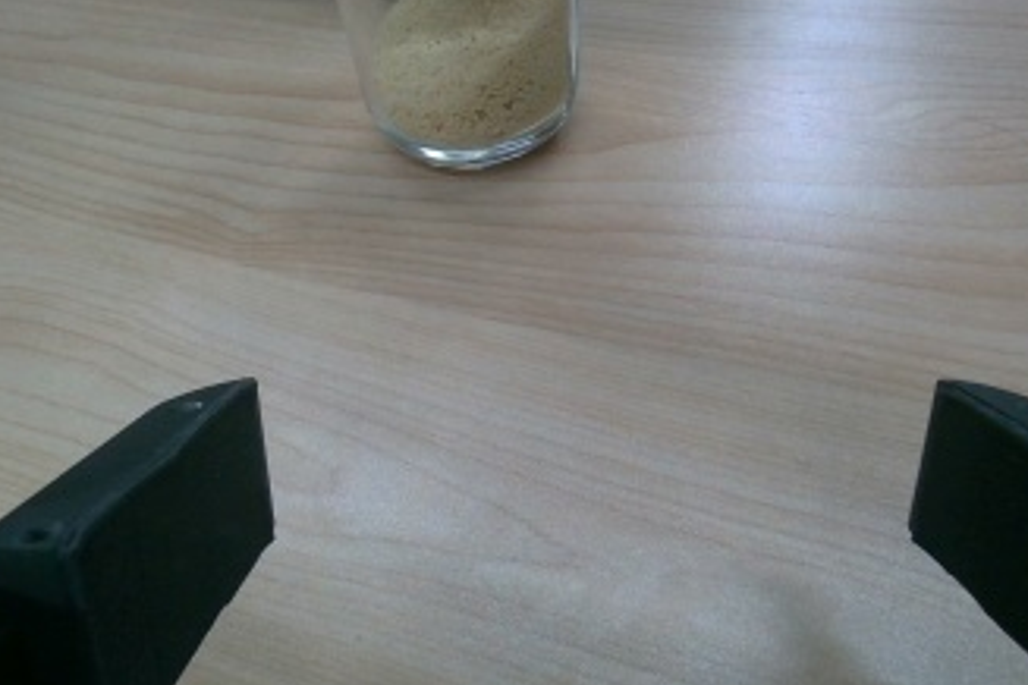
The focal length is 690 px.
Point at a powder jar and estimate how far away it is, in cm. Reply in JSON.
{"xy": [463, 45], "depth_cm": 15.8}
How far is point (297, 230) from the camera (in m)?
0.180
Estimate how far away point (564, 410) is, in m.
0.143
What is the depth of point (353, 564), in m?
0.125
